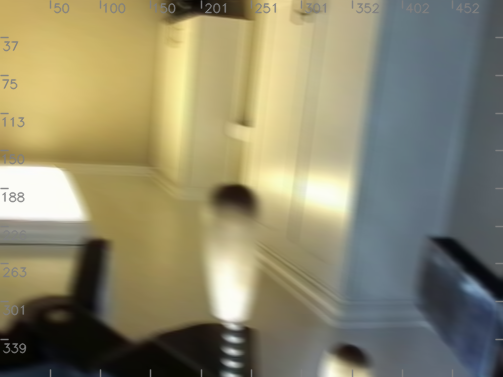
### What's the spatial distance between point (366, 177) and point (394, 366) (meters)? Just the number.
0.53

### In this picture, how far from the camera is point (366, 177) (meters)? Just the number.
1.76

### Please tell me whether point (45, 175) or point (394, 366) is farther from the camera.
point (45, 175)

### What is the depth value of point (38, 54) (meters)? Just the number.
3.55

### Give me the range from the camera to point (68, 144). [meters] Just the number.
3.71

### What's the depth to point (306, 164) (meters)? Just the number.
2.03

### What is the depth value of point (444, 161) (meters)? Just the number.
1.83

